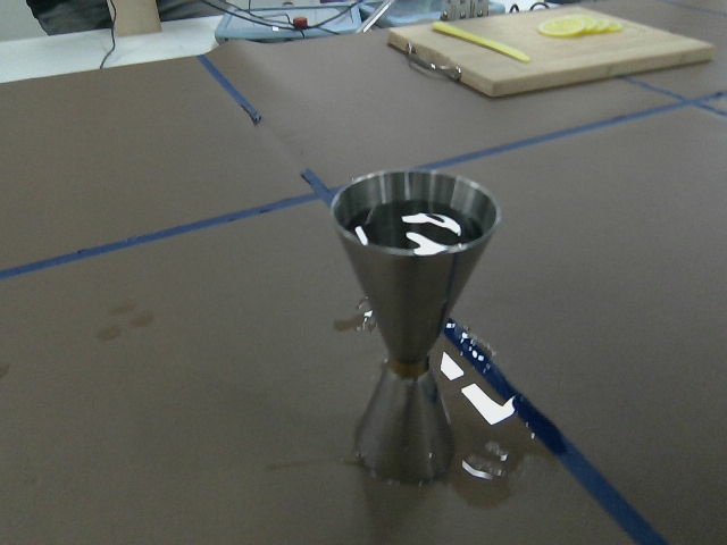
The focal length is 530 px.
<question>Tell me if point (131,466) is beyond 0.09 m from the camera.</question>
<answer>yes</answer>
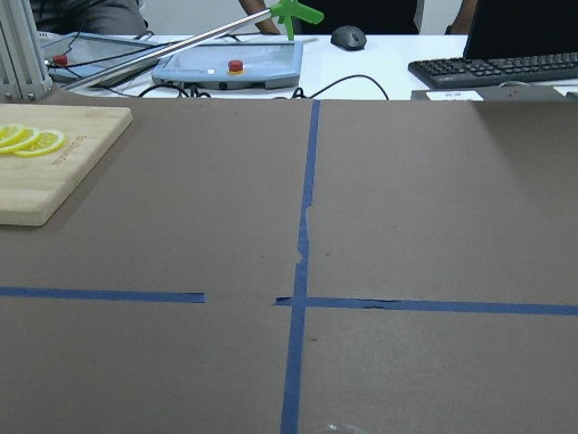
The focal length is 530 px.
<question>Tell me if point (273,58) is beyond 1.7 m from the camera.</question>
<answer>no</answer>
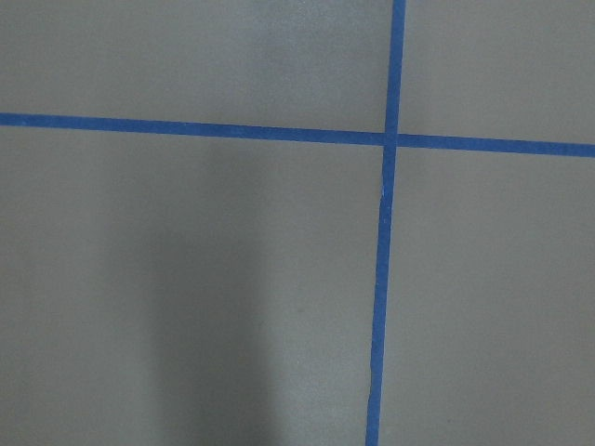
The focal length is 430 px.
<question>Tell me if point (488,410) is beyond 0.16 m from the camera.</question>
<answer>yes</answer>
